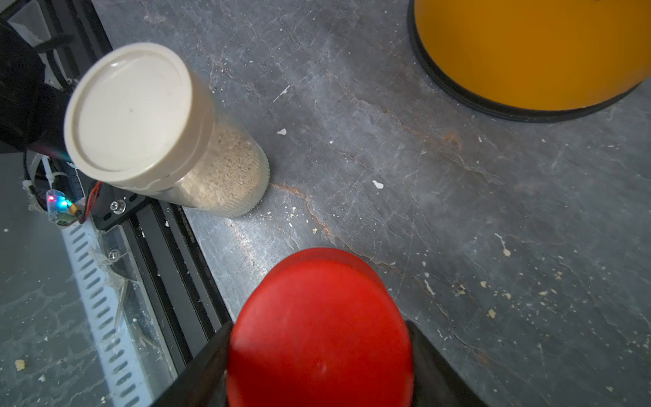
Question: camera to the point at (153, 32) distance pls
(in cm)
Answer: about 29.9 cm

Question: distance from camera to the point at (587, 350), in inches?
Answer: about 7.3 in

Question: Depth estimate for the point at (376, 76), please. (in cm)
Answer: about 24.9 cm

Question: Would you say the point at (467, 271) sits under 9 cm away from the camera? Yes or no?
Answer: no

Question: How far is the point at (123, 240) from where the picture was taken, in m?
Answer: about 0.244 m

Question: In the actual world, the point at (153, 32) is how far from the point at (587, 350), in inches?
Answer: about 21.8 in

